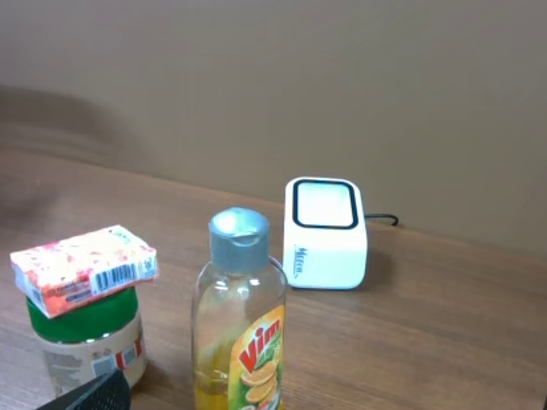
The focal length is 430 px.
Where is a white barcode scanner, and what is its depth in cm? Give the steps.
Pixel: (324, 256)
Endpoints: (284, 233), (365, 233)
Apparent span = 365 - 284 = 81 px
Real span ≈ 8.7 cm
Distance from the camera = focal length × real span / apparent span = 430 × 8.7 / 81 = 46.2 cm
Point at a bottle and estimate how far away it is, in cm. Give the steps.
Pixel: (239, 292)
Endpoints: (193, 336), (282, 339)
Apparent span = √((282 - 193)² + (339 - 336)²) = 89 px
Real span ≈ 5.0 cm
Distance from the camera = focal length × real span / apparent span = 430 × 5.0 / 89 = 24.2 cm
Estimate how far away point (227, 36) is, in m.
0.605
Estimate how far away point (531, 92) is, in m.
0.519
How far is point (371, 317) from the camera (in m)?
0.434
